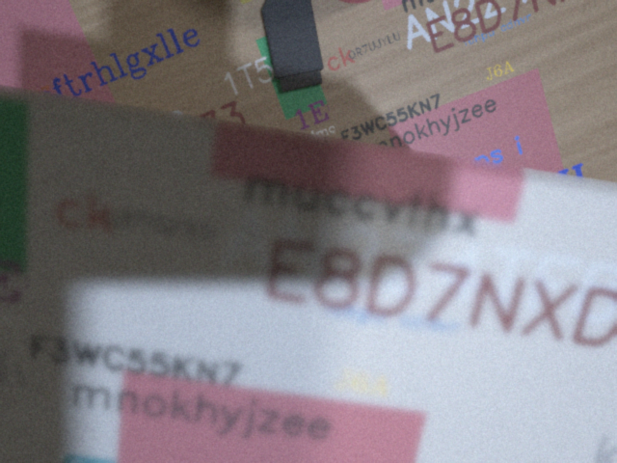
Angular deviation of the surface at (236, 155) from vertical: 90°
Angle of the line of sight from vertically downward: 12°
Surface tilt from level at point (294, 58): 0°
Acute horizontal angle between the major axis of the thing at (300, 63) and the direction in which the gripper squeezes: 80°
